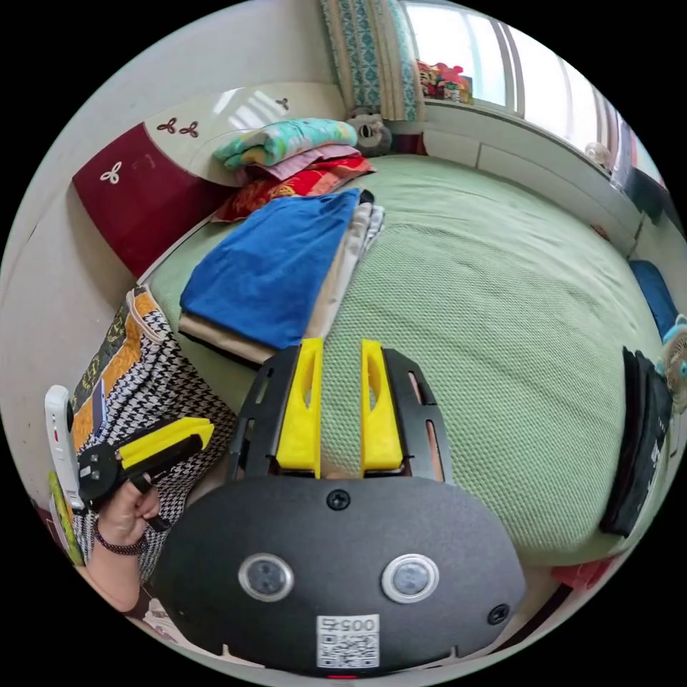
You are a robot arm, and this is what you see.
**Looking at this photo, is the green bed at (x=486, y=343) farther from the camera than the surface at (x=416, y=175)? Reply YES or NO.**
NO

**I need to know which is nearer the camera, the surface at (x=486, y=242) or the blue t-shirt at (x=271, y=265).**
Should be the blue t-shirt at (x=271, y=265).

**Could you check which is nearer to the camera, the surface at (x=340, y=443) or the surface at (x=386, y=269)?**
The surface at (x=340, y=443) is closest.

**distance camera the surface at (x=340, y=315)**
Around 0.301m.

